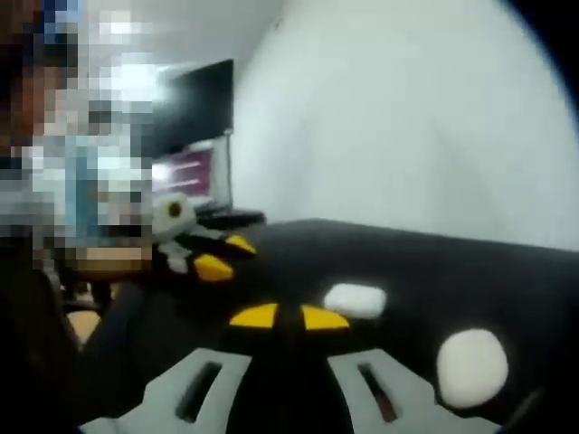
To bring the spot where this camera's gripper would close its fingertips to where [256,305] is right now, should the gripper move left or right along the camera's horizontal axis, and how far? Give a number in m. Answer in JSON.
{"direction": "left", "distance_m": 0.048}

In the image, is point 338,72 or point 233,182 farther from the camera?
point 233,182

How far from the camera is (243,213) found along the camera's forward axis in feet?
4.796

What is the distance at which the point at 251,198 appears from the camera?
1.717 m

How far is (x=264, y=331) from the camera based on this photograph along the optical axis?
0.257ft

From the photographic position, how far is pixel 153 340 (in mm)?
114

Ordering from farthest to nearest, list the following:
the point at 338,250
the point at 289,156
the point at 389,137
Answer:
1. the point at 289,156
2. the point at 389,137
3. the point at 338,250

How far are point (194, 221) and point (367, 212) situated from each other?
1.858ft

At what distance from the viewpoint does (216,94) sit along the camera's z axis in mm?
634

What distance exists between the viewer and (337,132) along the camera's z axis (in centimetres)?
69.9

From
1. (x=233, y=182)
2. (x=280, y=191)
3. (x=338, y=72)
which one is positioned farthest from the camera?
(x=233, y=182)

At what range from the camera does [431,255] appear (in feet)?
0.882

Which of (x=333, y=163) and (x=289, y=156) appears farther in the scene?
(x=289, y=156)

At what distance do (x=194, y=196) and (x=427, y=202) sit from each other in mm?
859

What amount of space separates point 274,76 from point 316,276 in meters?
1.317

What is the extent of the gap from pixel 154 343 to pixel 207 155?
2.646ft

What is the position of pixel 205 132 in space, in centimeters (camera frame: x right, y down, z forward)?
(-34.8, -35.6, 68.0)

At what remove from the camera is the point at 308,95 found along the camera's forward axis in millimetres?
805

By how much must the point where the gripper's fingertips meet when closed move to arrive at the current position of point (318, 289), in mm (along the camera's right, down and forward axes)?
(23, 31, 93)

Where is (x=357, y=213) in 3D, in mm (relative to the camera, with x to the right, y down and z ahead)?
(254, -19, 693)

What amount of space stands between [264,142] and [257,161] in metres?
0.202

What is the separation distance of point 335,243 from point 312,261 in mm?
123

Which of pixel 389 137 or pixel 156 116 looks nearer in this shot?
pixel 389 137

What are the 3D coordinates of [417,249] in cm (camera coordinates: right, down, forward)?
(25.3, 6.0, 31.8)

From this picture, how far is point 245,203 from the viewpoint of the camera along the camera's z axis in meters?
1.909

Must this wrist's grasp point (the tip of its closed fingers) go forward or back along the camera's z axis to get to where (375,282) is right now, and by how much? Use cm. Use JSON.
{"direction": "forward", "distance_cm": 9.1}

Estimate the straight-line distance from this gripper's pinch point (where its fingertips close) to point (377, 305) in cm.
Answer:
7.1
